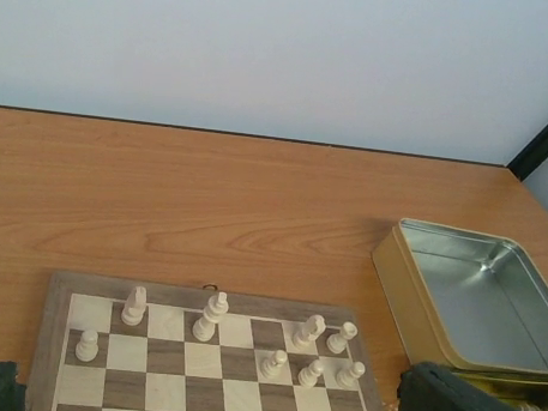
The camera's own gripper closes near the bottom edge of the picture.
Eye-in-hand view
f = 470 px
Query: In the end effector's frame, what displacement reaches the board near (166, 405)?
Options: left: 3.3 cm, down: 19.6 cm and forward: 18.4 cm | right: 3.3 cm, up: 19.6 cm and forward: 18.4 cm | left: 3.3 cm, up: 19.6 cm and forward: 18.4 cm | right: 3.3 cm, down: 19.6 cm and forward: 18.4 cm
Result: left: 3.3 cm, down: 19.6 cm and forward: 18.4 cm
